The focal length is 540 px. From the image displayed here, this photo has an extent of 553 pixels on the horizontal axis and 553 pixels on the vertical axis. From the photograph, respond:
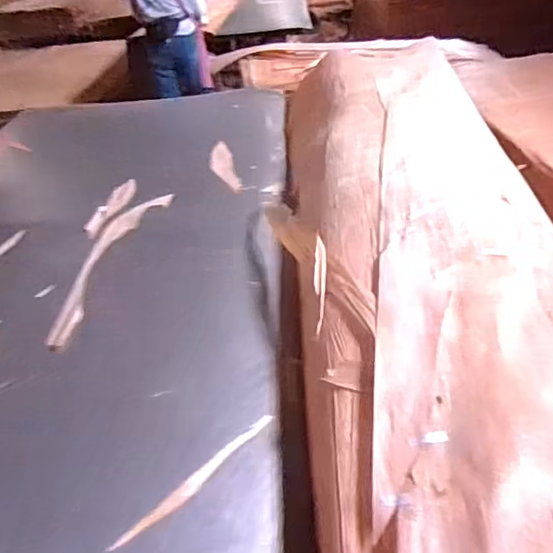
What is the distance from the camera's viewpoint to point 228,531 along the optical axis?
0.745 meters

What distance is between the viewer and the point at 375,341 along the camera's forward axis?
0.871 metres

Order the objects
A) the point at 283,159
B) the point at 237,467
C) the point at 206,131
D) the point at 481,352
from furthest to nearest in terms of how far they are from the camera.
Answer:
1. the point at 206,131
2. the point at 283,159
3. the point at 237,467
4. the point at 481,352

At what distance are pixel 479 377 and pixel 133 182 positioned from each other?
4.674 feet

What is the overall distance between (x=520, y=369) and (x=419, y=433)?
15.6cm

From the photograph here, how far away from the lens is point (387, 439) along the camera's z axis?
71.9cm

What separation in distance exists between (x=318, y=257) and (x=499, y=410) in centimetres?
53.9

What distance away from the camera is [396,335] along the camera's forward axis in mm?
861

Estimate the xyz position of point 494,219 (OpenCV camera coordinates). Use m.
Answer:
(0.407, -0.106, 1.000)

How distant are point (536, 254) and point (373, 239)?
0.321m

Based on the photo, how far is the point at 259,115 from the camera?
8.199ft

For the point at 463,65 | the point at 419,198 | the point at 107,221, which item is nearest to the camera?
the point at 419,198

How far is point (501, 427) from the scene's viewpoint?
25.69 inches

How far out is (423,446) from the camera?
0.683 m

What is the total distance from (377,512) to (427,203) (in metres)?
0.676

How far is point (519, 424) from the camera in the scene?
2.112 feet

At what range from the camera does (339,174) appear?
4.634ft

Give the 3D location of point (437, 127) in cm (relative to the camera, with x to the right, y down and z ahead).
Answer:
(44.4, -40.9, 147.3)

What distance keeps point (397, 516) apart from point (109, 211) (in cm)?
132.0

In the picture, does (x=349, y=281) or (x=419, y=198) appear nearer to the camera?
(x=349, y=281)

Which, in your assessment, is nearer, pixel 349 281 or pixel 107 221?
pixel 349 281

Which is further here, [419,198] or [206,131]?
[206,131]

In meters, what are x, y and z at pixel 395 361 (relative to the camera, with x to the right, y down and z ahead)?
(0.181, 0.130, 0.816)
